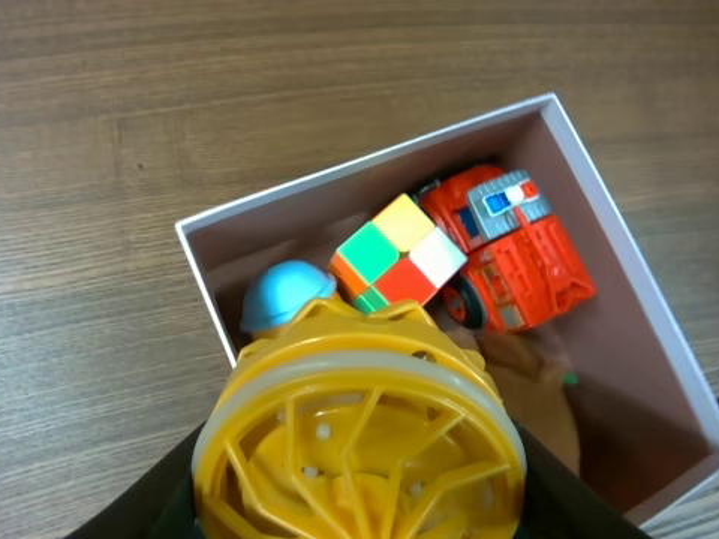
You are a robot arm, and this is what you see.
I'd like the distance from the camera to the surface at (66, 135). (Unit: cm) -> Somewhere near 28.3 cm.
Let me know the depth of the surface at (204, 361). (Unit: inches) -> The depth is 10.6 in.
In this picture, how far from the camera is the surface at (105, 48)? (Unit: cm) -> Approximately 29.9 cm.
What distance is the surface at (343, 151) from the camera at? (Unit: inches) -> I'd say 12.3 in.
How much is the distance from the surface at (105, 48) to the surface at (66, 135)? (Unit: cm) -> Approximately 6.2 cm.
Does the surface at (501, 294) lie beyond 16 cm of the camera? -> yes
